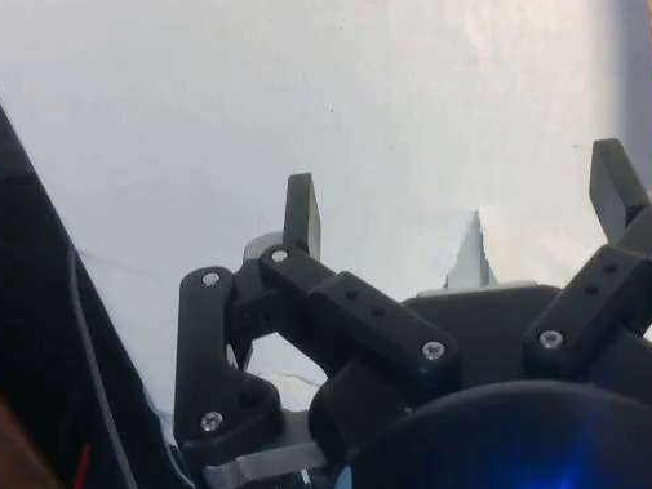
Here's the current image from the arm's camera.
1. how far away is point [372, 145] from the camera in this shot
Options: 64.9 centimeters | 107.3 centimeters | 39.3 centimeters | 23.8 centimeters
64.9 centimeters
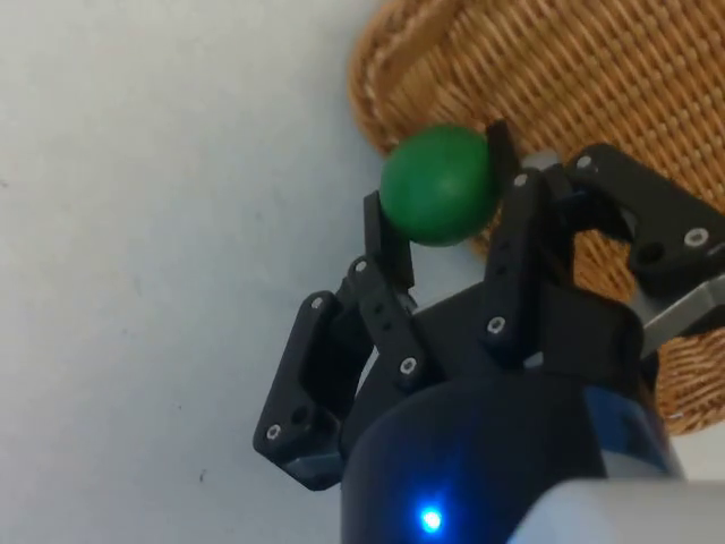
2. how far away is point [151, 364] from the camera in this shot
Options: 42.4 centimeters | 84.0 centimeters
42.4 centimeters
